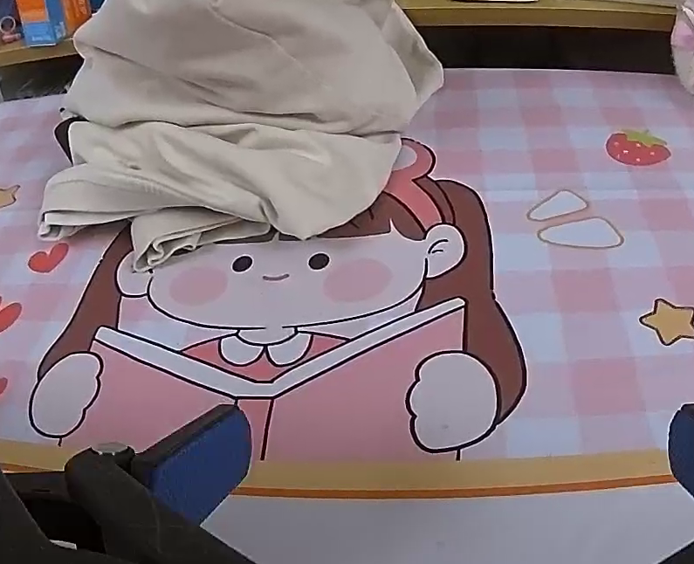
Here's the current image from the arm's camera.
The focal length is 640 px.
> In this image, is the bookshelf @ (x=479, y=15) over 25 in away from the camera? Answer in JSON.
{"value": false}
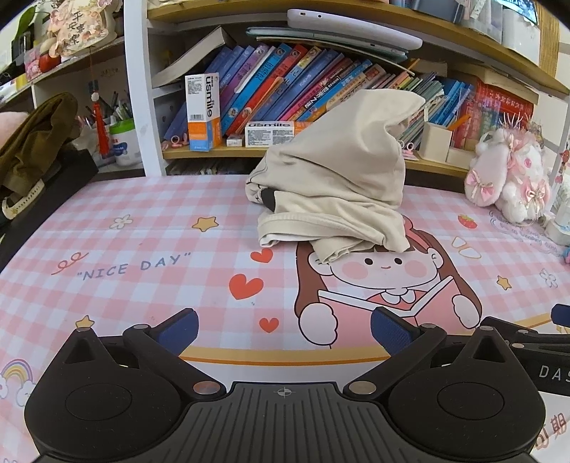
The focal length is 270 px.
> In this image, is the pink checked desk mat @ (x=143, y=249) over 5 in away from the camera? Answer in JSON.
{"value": true}
